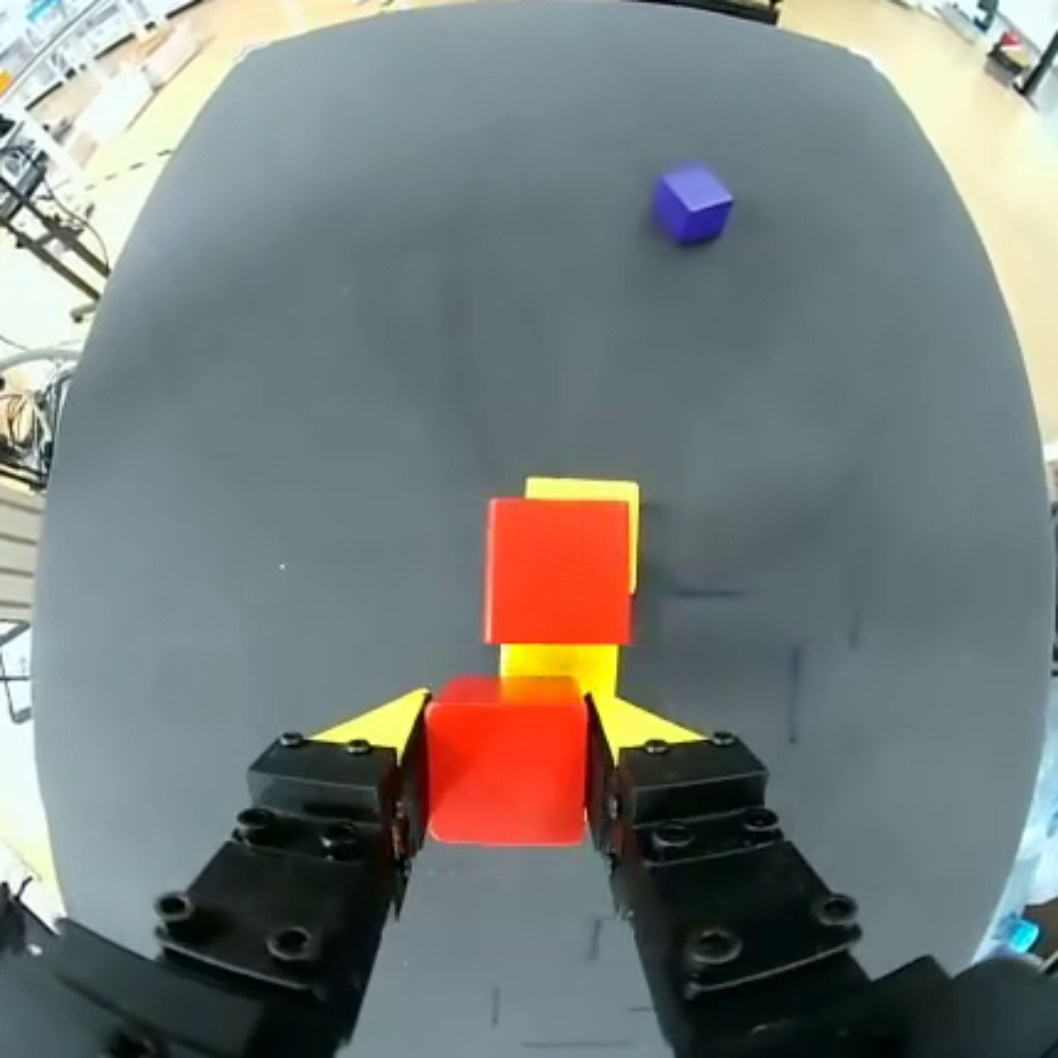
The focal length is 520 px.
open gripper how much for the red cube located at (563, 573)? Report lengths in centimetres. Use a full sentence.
In reality, the red cube located at (563, 573) is 3.0 cm wide.
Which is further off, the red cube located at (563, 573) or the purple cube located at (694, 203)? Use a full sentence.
As for the red cube located at (563, 573) and the purple cube located at (694, 203), the farther away is the purple cube.
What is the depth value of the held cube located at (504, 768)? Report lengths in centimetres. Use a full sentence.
The distance between the lens and the held cube located at (504, 768) is 8.9 cm.
